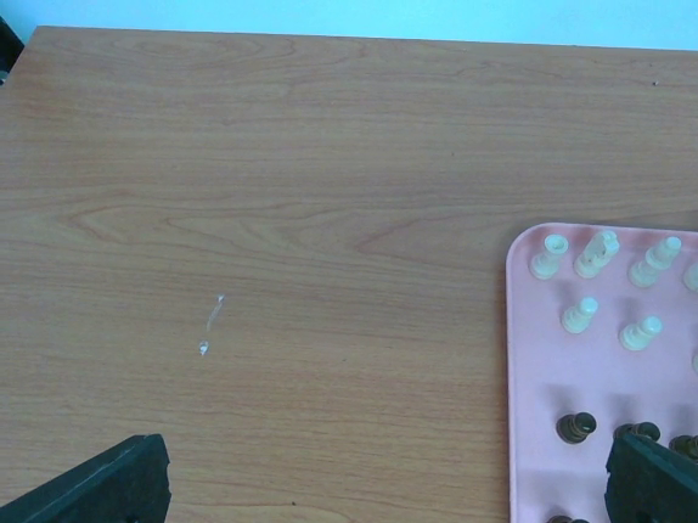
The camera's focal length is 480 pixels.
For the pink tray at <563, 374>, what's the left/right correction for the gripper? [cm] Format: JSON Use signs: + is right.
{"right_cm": 10.2}
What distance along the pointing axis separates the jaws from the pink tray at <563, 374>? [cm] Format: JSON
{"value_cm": 15.9}
